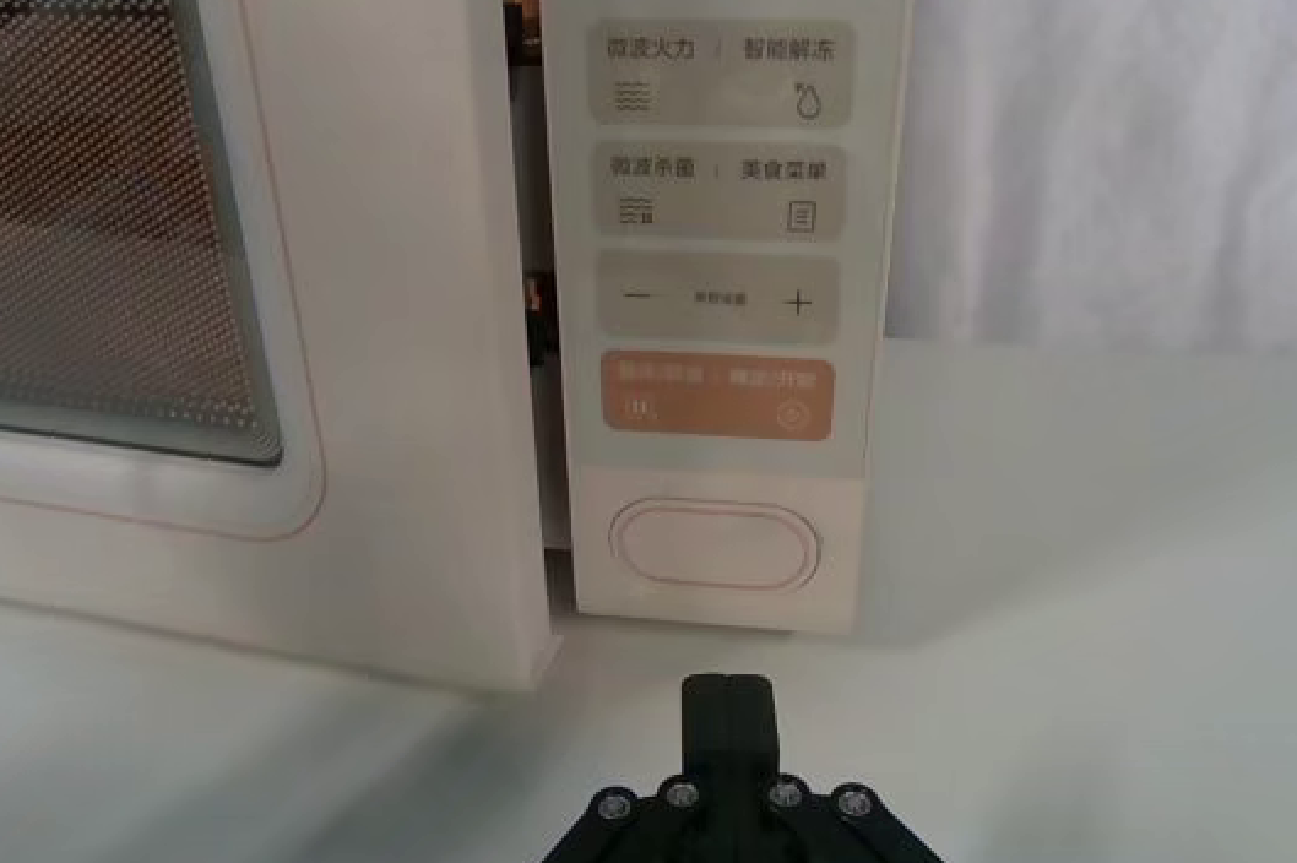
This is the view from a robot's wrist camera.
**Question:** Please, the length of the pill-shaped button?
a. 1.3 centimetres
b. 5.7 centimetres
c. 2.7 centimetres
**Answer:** b.

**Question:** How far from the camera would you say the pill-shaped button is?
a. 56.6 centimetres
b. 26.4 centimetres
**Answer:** b.

